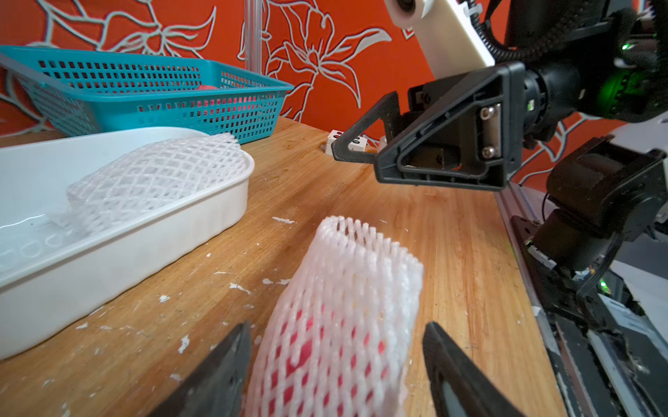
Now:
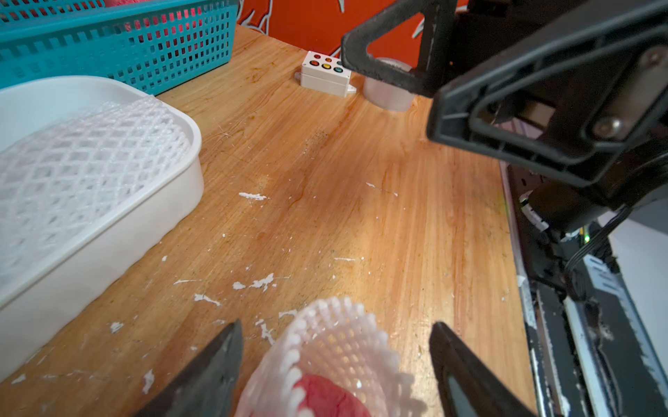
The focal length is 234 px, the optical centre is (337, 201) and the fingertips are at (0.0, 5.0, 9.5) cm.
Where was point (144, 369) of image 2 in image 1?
[182, 333]
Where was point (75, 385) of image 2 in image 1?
[124, 337]
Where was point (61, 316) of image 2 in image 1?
[123, 280]
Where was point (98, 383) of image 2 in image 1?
[143, 338]
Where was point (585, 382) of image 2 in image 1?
[627, 415]
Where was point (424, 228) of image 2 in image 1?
[434, 257]
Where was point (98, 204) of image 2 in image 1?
[164, 196]
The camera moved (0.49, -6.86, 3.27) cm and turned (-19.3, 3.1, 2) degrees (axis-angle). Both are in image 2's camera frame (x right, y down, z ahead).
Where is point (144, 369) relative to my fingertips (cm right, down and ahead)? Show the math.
In image 1: (182, 333)
Lens distortion: small
With the camera's turn undone = (182, 333) rotated by (19.3, -3.1, -2) degrees = (187, 250)
Shift in y = 250 - 369 = -119 px
Pixels from centre = 250 - 201 = 49 px
Depth = (focal length · move down - pixels from centre · move ahead) / shift = (234 · (-6.86) - 49 · 3.27) / (-119) = (-1605.24 - 160.23) / (-119) = -1765.47 / (-119) = 14.8 cm
Right of the camera ≈ -12.2 cm
Down from the camera ≈ 9.9 cm
Offset = (right, down, depth) - fingertips = (-12.2, 9.9, 14.8) - (0.0, 5.0, 9.5) = (-12.2, 4.9, 5.3) cm
Between the fingers? no
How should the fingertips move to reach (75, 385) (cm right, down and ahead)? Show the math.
In image 1: (124, 337)
Lens distortion: small
With the camera's turn undone = (124, 337) rotated by (19.3, -3.1, -2) degrees = (133, 256)
Shift in y = 256 - 385 = -129 px
Pixels from centre = 256 - 201 = 55 px
Depth = (focal length · move down - pixels from centre · move ahead) / shift = (234 · (-6.86) - 55 · 3.27) / (-129) = (-1605.24 - 179.85) / (-129) = -1785.09 / (-129) = 13.8 cm
Right of the camera ≈ -15.5 cm
Down from the camera ≈ 10.2 cm
Offset = (right, down, depth) - fingertips = (-15.5, 10.2, 13.8) - (0.0, 5.0, 9.5) = (-15.5, 5.2, 4.3) cm
Between the fingers? no
